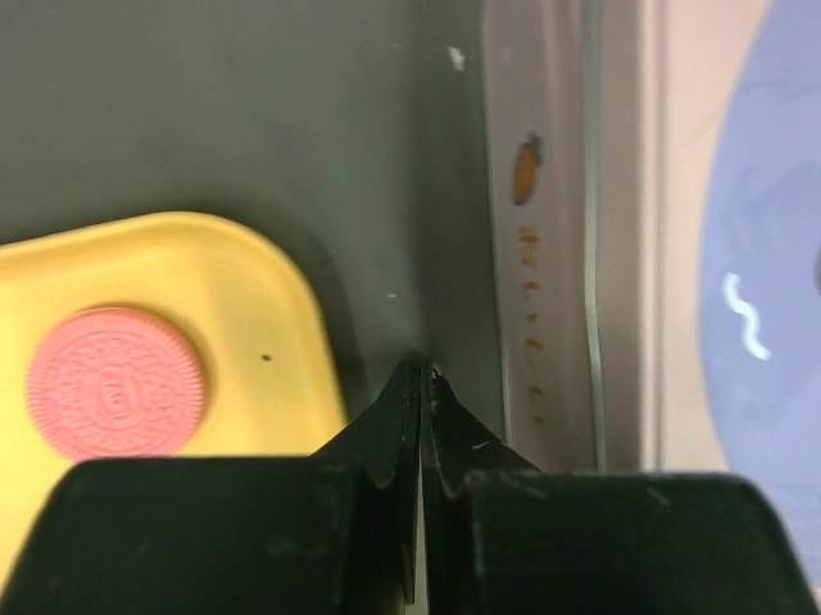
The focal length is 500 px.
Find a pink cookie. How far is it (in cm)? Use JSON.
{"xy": [116, 382], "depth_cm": 13.1}
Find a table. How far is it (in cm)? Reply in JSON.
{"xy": [257, 115], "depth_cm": 13.6}
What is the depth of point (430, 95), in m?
0.141
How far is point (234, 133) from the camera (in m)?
0.135
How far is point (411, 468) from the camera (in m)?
0.079
